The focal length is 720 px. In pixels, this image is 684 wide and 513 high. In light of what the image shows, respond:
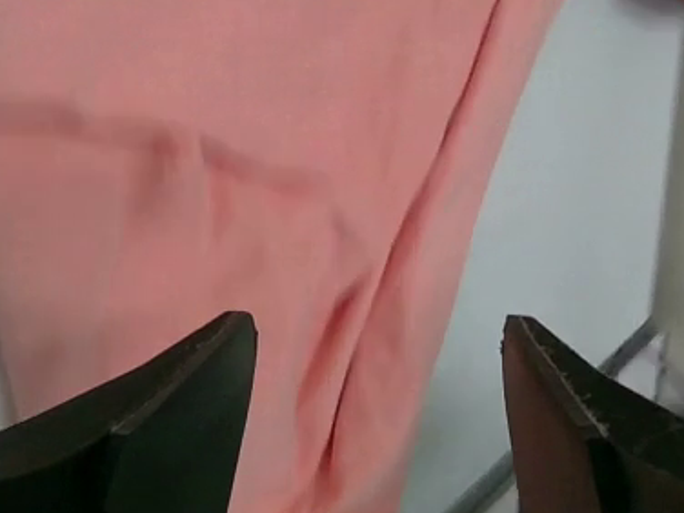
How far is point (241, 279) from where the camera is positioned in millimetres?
314

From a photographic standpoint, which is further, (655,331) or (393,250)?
(655,331)

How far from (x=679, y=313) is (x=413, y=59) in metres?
0.618

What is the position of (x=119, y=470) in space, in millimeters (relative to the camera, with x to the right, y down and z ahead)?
(-25, 25, 85)

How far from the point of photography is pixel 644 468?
68 mm

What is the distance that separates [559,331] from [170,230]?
0.424m

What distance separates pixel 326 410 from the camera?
1.238ft

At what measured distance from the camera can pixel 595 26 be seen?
0.539 metres

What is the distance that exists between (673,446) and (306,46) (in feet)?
0.878

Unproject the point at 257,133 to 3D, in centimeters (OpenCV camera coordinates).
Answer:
(-3.5, -5.2, 30.3)

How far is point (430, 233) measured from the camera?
1.366 ft

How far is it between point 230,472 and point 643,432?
0.081 m

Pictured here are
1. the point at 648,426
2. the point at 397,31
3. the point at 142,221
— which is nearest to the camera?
the point at 648,426

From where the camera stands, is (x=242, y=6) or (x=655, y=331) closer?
(x=242, y=6)

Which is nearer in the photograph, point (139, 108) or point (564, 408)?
point (564, 408)

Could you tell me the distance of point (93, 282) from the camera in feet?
0.859

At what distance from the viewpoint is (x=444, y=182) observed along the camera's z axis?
42.0 cm

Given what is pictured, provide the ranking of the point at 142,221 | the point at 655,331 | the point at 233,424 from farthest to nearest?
the point at 655,331 → the point at 142,221 → the point at 233,424

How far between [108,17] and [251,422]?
7.38 inches

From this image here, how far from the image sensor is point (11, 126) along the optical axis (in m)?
0.229

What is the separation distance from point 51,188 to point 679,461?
0.720 feet

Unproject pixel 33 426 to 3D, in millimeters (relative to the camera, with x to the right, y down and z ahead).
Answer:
(-38, 21, 91)

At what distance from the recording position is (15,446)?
8.3 cm
